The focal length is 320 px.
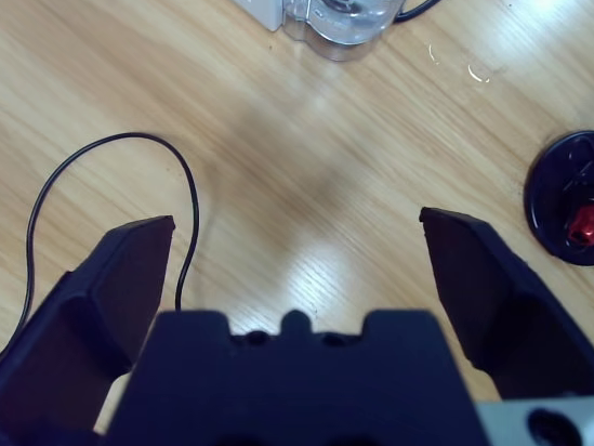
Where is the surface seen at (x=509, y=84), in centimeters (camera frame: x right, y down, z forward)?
(17.3, -11.2, 26.5)

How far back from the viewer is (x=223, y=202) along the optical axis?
0.253 meters

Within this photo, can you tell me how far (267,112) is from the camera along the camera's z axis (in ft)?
0.838

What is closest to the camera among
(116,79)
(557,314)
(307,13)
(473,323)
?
(557,314)

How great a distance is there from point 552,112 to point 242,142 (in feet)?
0.838

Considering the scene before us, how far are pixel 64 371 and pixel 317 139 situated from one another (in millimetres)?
224

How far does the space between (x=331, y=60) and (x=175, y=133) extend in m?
0.135

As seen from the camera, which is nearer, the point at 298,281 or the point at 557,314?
the point at 557,314

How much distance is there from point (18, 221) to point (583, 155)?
45.0 centimetres

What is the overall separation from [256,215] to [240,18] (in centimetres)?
15.3

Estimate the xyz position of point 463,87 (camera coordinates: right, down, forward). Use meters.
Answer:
(0.134, -0.109, 0.263)

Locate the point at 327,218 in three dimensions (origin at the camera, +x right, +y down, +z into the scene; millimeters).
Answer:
(24, -4, 258)

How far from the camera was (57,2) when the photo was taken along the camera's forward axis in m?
0.247

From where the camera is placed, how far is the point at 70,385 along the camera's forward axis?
6.9 cm

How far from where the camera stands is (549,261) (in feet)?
0.876

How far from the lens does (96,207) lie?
9.76 inches

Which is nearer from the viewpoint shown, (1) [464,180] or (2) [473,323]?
(2) [473,323]

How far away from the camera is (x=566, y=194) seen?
25.6 cm

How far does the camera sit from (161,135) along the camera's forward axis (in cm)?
25.1

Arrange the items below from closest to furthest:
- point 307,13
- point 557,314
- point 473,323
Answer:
point 557,314 → point 473,323 → point 307,13

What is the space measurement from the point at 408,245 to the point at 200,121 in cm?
19.2

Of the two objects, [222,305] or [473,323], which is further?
[222,305]

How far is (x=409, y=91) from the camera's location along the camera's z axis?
0.261 m
